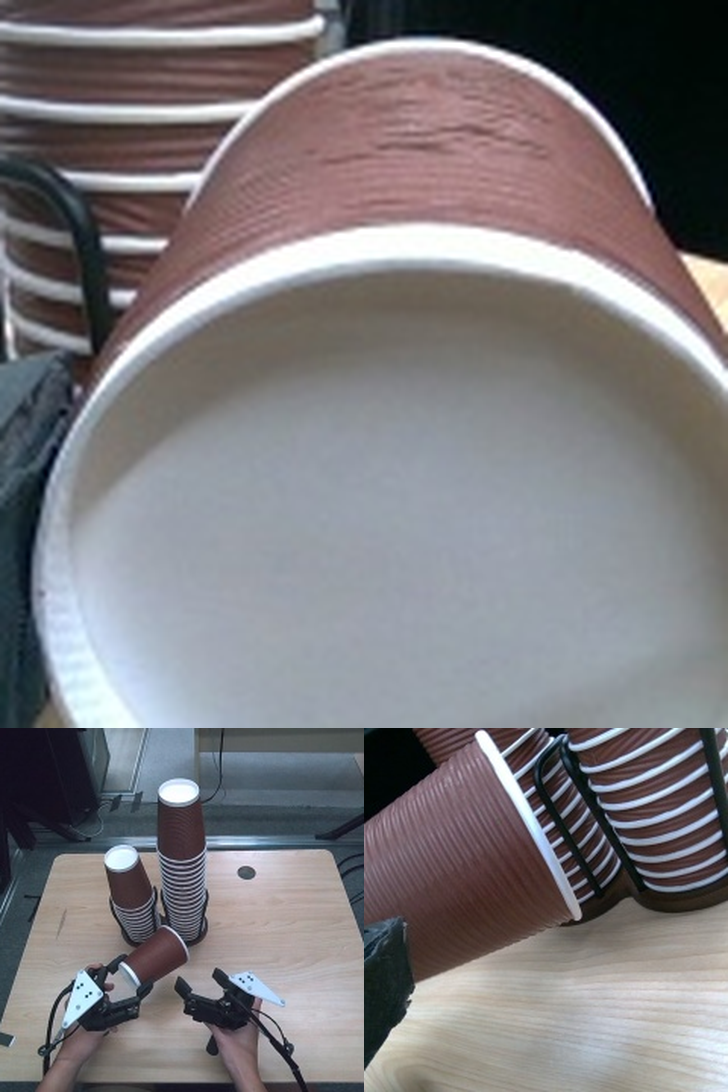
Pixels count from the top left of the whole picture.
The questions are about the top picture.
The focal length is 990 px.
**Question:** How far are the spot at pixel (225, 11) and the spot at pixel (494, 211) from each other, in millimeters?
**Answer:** Roughly 158 mm in a straight line.

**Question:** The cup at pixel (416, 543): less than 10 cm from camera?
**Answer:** yes

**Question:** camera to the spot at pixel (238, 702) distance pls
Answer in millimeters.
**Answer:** 90 mm, roughly.

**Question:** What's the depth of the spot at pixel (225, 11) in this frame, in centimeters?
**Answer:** 22.1 cm or so.

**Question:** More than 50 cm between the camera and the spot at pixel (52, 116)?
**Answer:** no

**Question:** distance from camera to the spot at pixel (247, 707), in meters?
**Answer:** Depth: 0.090 m.

